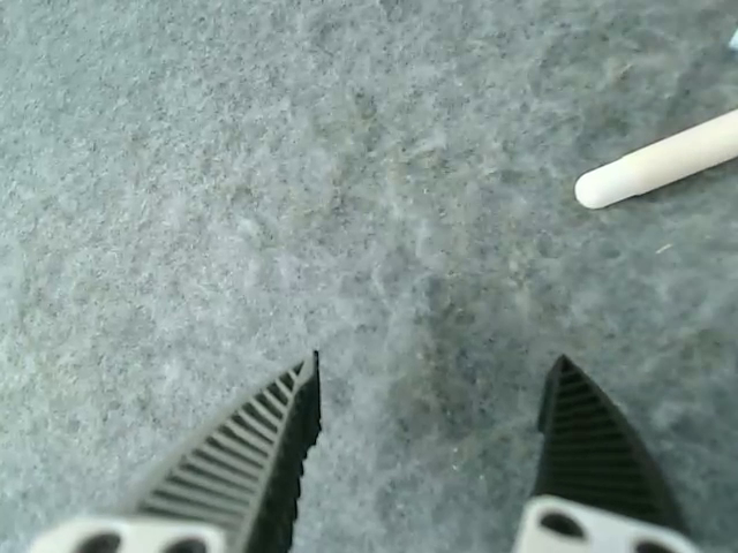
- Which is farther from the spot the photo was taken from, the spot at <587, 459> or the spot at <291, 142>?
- The spot at <291, 142>.
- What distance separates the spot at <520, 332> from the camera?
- 141 millimeters.
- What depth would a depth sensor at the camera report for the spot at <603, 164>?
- 143 millimeters.
